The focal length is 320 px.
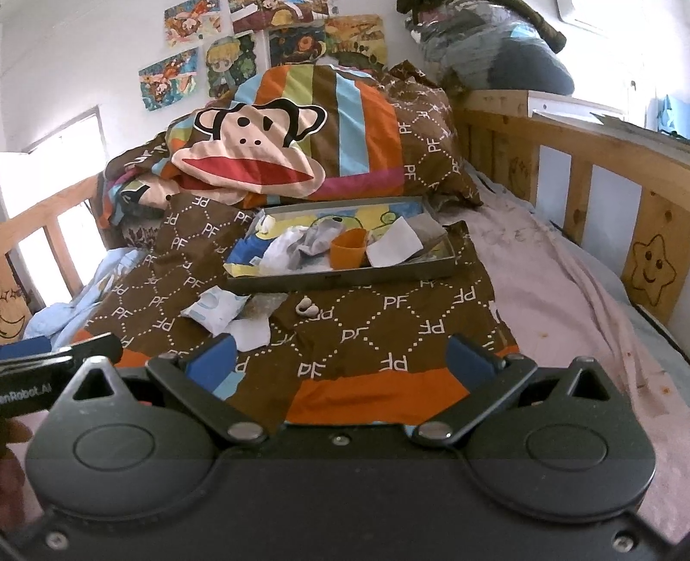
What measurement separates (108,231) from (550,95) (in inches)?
52.91

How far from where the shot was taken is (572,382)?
6.7 centimetres

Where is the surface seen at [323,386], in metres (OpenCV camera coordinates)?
(-0.026, 0.134, 0.346)

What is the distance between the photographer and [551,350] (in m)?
0.325

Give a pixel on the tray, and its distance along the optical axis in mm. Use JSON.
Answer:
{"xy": [345, 276], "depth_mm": 512}

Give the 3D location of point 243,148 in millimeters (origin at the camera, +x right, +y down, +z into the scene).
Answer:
(-252, -287, 739)

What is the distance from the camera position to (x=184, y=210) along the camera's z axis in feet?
2.268

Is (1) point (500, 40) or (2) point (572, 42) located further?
(2) point (572, 42)

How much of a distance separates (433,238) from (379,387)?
0.294 m

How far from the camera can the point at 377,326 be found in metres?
0.426

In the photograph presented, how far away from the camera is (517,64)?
34.59 inches

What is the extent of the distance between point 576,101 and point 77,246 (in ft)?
4.765

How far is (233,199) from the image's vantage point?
0.750 meters

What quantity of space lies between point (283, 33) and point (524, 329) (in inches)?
65.06

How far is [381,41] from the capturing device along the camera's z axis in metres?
1.319

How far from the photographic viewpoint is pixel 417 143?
71.8cm

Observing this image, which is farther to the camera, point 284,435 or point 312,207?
point 312,207

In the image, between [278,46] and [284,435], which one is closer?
[284,435]
